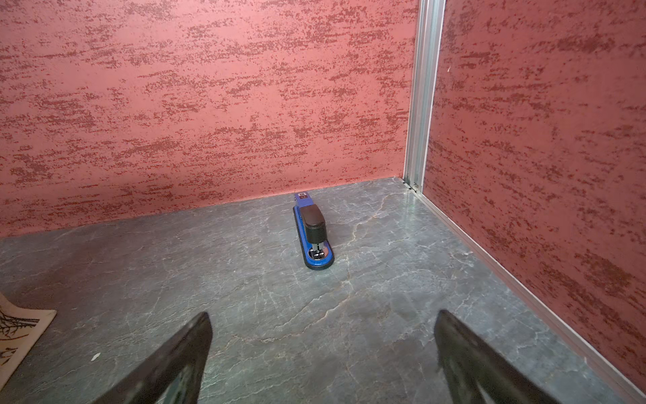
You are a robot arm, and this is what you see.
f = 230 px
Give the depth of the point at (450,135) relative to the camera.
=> roughly 16in
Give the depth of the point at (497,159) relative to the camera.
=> roughly 13in
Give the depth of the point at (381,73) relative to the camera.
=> roughly 17in
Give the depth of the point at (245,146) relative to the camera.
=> roughly 18in
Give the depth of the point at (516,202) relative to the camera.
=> roughly 12in
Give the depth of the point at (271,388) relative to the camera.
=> roughly 8in
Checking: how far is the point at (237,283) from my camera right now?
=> roughly 12in
